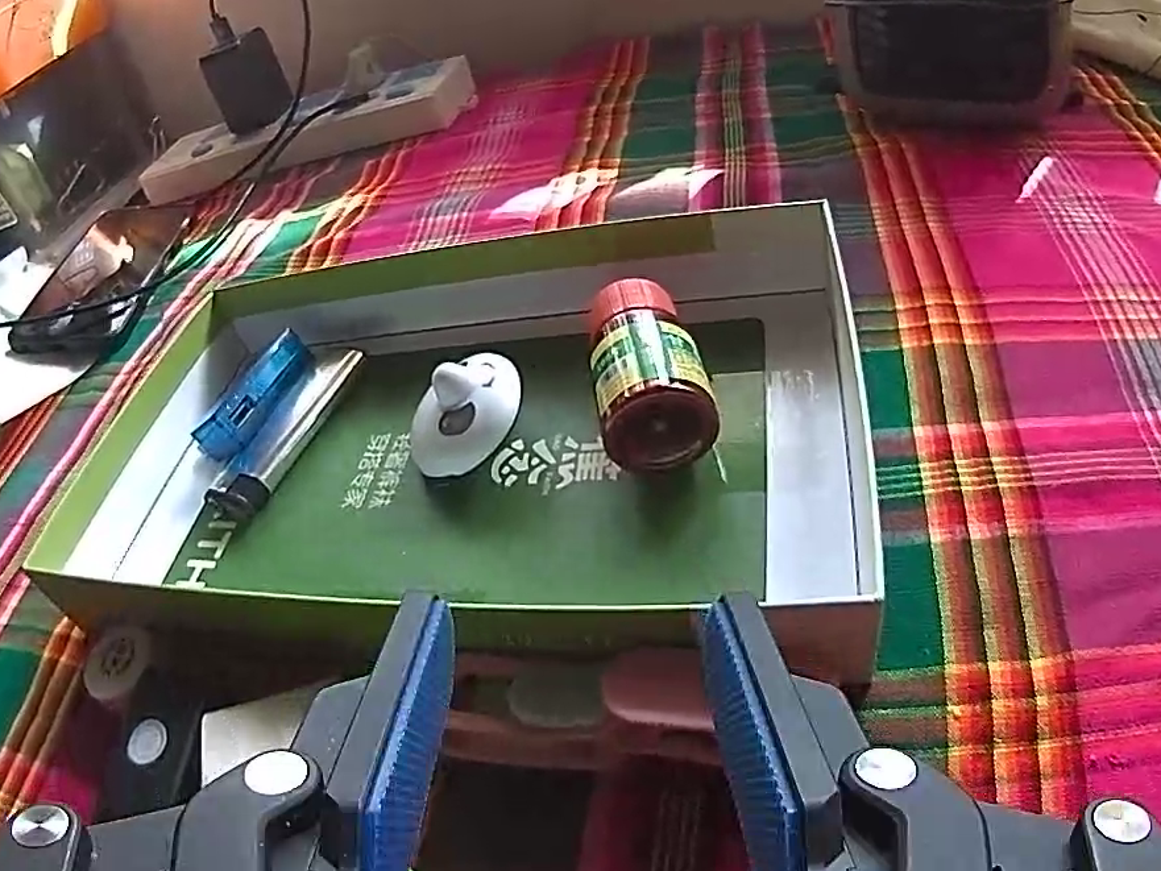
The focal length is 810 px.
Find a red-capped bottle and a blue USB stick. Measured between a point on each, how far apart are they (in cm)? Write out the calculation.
Red-capped bottle: pixel (650, 377), depth ≈ 20.9 cm
Blue USB stick: pixel (254, 397), depth ≈ 27.4 cm
Offset across the image ≈ 13.3 cm
Depth offset = 27.4 − 20.9 = 6.5 cm
Distance = √(offset across the image² + depth offset²) = √(13.3² + 6.5²) = 14.8 cm
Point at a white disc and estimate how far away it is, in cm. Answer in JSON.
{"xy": [123, 660], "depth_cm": 19.8}
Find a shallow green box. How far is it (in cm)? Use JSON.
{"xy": [821, 370], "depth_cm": 23.9}
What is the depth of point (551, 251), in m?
0.273
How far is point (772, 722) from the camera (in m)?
0.086
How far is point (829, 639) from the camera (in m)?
0.152
